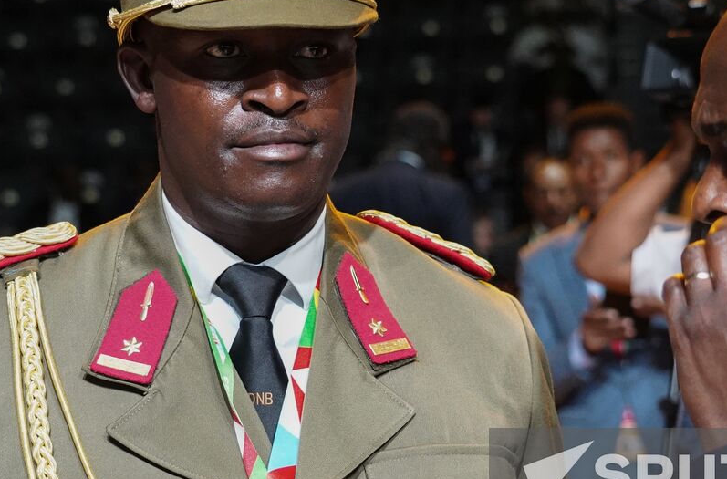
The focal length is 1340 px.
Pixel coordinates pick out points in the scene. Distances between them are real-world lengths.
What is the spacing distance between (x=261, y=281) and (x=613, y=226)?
173 centimetres

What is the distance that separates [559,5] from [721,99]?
736 centimetres

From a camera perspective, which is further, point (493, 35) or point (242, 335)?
point (493, 35)

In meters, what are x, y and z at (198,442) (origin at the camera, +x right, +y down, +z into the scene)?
(-0.17, 0.21, 1.39)

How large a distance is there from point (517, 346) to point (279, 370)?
12.1 inches

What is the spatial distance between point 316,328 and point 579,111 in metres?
3.26

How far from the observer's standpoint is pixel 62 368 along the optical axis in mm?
1430

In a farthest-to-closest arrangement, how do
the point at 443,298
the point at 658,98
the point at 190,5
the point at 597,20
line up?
the point at 597,20
the point at 658,98
the point at 443,298
the point at 190,5

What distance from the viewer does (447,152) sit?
210 inches

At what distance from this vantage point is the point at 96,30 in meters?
9.48

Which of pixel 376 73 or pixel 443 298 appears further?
pixel 376 73

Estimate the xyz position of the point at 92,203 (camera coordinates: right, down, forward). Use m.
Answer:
(-1.63, -0.22, 8.19)

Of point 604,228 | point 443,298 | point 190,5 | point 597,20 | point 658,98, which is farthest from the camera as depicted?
point 597,20

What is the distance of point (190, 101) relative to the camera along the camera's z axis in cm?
139

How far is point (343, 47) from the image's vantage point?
56.6 inches

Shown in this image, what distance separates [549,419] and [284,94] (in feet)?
1.74

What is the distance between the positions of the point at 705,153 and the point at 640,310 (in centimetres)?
84

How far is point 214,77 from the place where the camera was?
1.38m

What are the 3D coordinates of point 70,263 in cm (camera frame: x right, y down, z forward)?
(-33, 3, 154)

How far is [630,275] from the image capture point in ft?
9.99

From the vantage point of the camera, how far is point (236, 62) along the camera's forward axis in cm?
139

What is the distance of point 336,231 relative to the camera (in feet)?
5.25

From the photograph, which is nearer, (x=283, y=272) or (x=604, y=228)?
(x=283, y=272)
